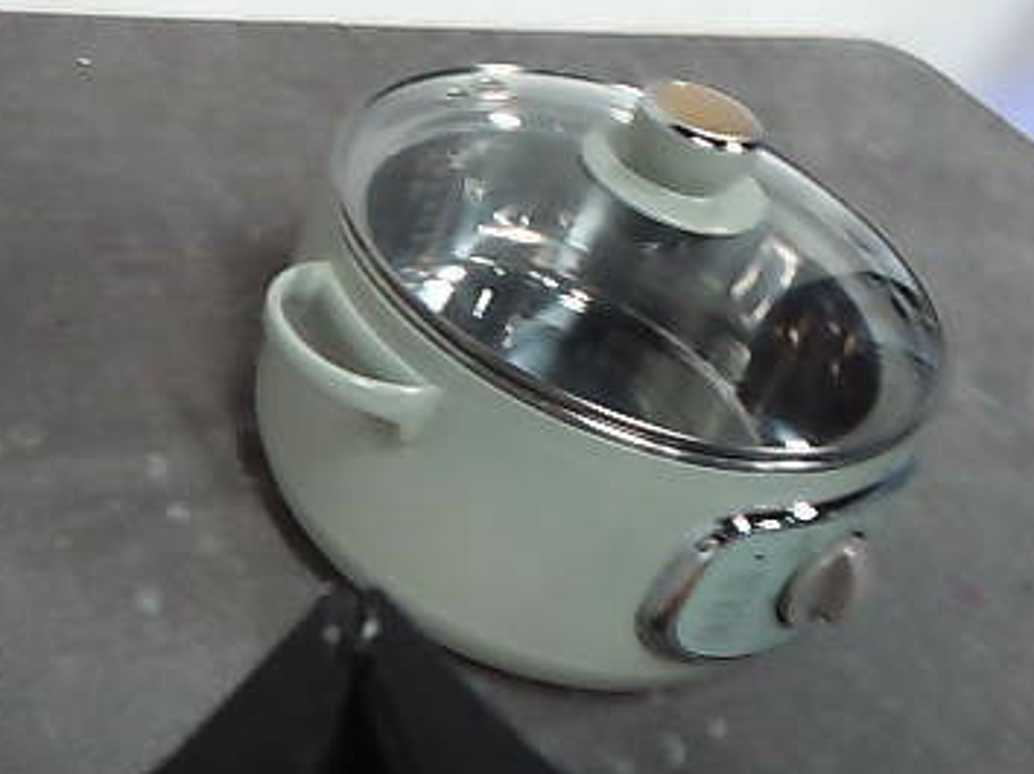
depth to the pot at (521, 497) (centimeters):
42.3
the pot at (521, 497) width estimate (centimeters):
21.3
